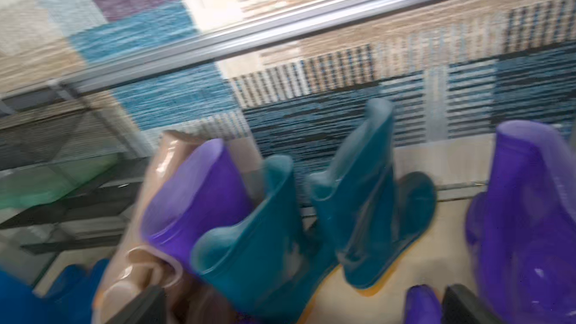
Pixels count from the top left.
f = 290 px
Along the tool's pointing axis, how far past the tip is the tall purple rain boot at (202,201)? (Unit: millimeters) Approximately 248 mm
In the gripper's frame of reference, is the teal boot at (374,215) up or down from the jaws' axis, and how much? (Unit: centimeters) 18.4 cm down
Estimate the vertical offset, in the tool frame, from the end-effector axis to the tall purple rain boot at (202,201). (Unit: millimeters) 152 mm down
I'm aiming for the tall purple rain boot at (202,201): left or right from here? Left
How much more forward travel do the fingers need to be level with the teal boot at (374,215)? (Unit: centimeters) Approximately 26.2 cm
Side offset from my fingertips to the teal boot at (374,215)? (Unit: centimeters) 9.6 cm to the right
